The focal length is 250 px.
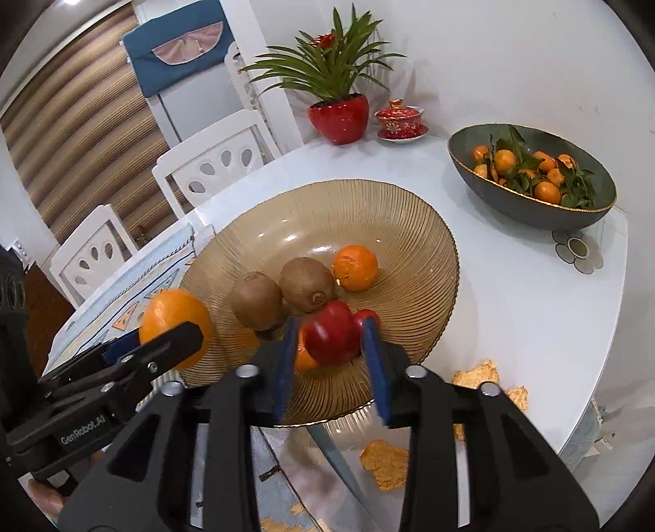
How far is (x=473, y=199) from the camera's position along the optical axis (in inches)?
12.58

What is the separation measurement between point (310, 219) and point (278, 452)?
0.259 m

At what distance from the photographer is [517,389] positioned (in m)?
0.134

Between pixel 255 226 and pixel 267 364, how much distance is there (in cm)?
25.0

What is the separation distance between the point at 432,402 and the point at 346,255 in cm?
18.9

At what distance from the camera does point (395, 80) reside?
19.17 inches

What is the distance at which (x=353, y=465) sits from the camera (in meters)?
0.145

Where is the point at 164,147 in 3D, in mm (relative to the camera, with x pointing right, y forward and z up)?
(-1127, 1355, 798)

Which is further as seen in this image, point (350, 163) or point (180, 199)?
point (180, 199)

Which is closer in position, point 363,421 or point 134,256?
point 363,421

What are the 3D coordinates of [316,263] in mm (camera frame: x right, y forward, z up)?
(-11, 247, -1)

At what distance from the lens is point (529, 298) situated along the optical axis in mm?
193

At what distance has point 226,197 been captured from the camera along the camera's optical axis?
0.569m

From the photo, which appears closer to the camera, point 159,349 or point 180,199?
point 159,349

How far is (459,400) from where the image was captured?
6.6 cm

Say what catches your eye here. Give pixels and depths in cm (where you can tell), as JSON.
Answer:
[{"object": "ribbed amber glass bowl", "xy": [409, 229]}, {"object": "red plant pot", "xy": [339, 119], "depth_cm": 52.4}, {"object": "mandarin", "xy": [355, 267], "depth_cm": 23.8}, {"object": "red tomato", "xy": [330, 338], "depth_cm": 17.7}, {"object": "small tomato", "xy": [371, 317]}, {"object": "big orange", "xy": [172, 315], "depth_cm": 12.8}]

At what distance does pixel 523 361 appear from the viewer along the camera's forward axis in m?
0.156

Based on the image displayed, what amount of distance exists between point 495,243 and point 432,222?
0.381ft
